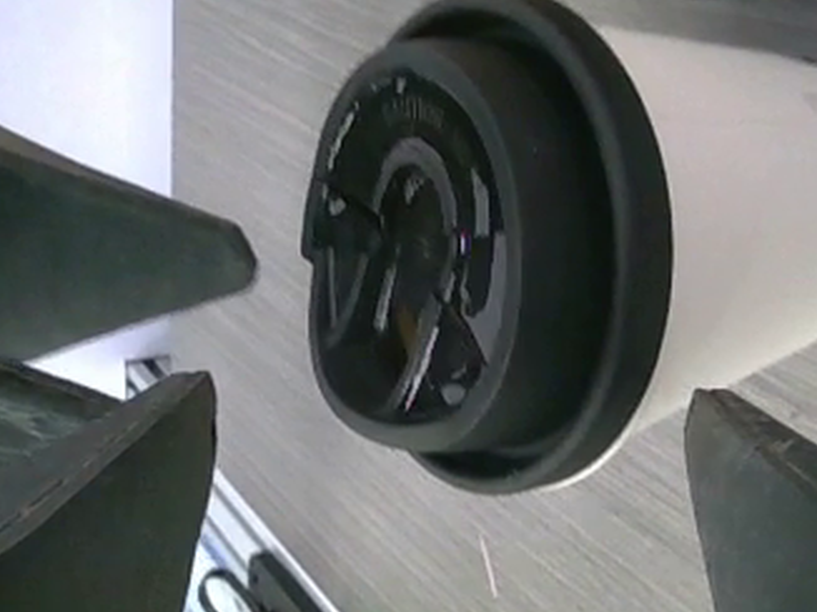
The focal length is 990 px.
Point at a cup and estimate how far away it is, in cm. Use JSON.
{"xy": [575, 224], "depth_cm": 14.7}
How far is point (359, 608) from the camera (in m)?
0.48
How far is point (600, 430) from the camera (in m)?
0.15
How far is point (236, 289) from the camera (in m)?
0.22
